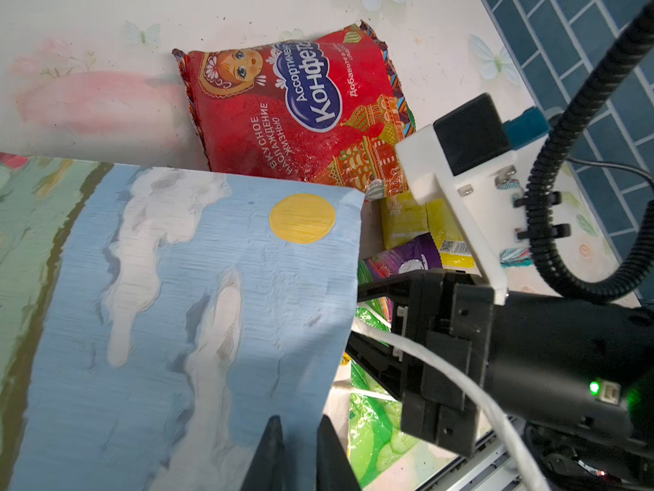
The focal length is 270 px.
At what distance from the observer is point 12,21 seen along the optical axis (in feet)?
0.915

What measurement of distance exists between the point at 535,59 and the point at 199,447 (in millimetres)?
750

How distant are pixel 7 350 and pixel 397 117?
34.8 centimetres

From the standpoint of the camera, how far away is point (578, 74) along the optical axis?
53.5 cm

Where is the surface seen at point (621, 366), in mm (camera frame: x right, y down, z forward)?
(117, 46, 121)

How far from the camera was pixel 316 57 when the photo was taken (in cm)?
30.1

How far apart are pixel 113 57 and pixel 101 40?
0.077ft

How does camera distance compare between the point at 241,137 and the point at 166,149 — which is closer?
the point at 241,137

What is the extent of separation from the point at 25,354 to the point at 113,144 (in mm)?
253

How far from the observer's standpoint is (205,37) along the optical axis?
351 millimetres

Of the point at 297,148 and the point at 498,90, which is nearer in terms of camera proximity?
the point at 297,148

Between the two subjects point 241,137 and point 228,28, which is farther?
point 228,28

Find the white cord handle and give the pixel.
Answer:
(417,347)

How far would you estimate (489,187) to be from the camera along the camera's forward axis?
5.35 inches

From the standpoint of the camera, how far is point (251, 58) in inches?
11.27

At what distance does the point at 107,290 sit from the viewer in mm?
115

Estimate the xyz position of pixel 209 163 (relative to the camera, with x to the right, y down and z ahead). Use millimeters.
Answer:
(-119, -76, 269)

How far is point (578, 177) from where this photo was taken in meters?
0.568
